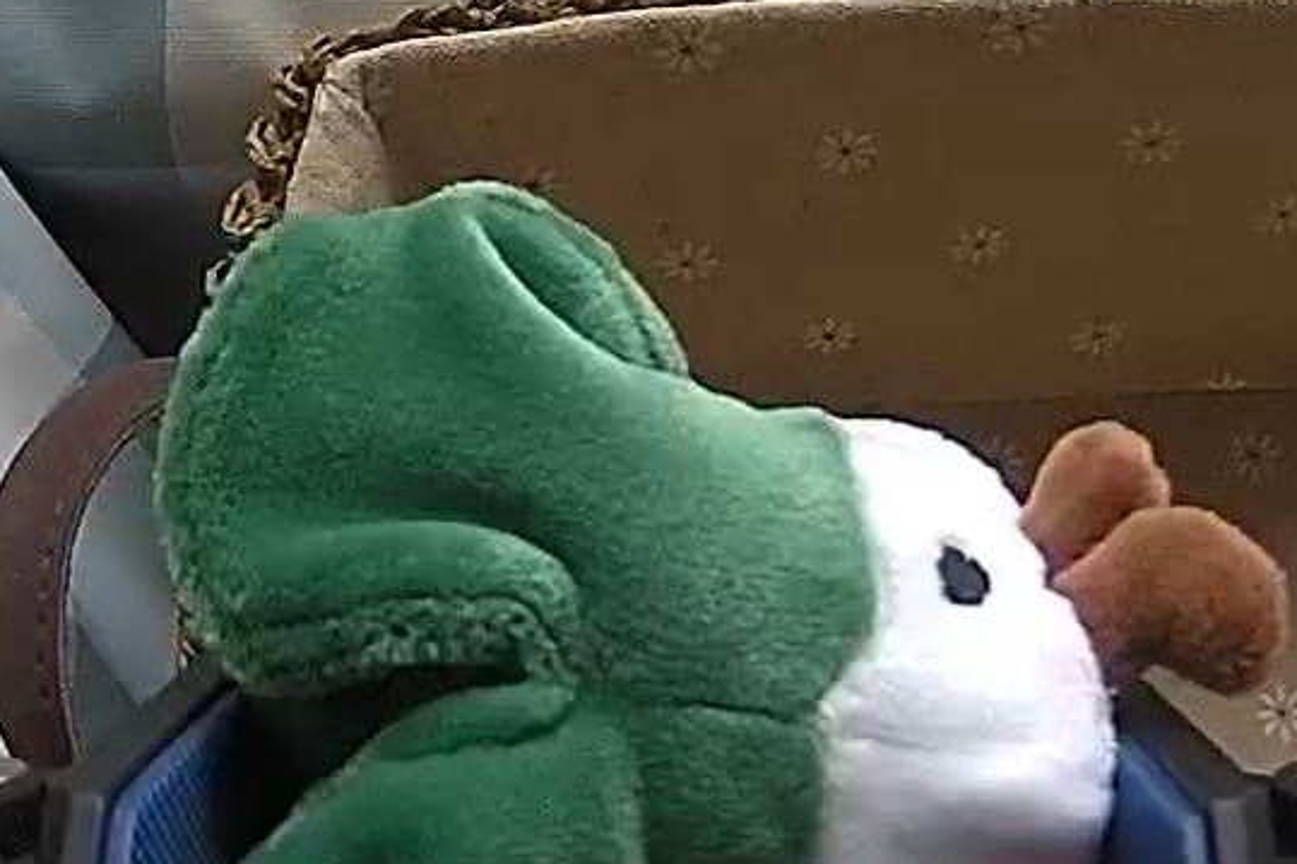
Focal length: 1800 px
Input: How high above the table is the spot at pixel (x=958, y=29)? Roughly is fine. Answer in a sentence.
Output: The spot at pixel (x=958, y=29) is 0 millimetres above the table.
